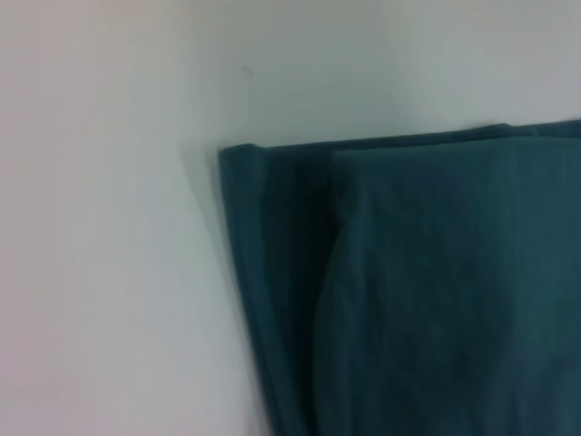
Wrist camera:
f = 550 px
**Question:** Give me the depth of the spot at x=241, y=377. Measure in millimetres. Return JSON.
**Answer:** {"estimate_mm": 206}

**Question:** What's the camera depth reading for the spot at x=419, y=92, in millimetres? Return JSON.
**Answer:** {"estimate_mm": 291}

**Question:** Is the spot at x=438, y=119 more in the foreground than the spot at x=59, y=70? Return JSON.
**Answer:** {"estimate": false}

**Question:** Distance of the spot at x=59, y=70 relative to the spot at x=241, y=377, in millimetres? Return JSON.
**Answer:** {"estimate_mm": 131}

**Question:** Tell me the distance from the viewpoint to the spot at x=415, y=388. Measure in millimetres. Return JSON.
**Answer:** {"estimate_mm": 221}

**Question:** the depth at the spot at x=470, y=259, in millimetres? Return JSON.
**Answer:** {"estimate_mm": 243}

